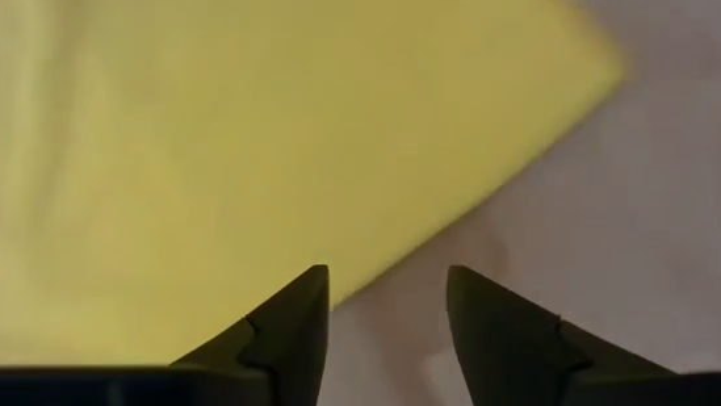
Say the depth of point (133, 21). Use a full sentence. The camera is separated from point (133, 21) by 0.178 m.
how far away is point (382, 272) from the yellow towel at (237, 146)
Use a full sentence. Going straight from the yellow towel at (237, 146) to point (382, 272) covers 0.077 m.
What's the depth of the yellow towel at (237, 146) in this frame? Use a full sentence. The yellow towel at (237, 146) appears at a camera distance of 0.172 m.
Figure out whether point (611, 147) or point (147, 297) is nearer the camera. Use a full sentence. Comparing point (147, 297) and point (611, 147), the smaller distance from the camera belongs to point (611, 147).
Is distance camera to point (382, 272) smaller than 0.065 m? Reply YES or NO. NO.
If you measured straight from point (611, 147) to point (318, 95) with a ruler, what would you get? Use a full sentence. The real-world distance between point (611, 147) and point (318, 95) is approximately 0.106 m.
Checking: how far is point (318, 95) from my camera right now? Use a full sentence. In this image, the depth of point (318, 95) is roughly 0.164 m.
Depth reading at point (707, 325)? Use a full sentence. The camera depth at point (707, 325) is 0.143 m.
